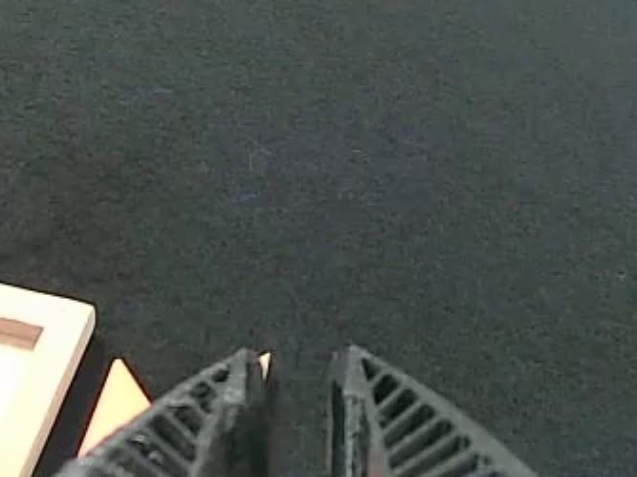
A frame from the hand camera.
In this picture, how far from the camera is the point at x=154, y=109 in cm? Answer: 28
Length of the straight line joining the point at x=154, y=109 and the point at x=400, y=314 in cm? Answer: 11
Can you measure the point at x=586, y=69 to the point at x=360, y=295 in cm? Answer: 15
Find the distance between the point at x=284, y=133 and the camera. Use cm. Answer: 29
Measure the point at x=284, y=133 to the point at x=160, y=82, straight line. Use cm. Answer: 5
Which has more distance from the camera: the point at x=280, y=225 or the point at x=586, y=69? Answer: point at x=586, y=69
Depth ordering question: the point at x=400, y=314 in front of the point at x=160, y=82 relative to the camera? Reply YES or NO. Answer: YES
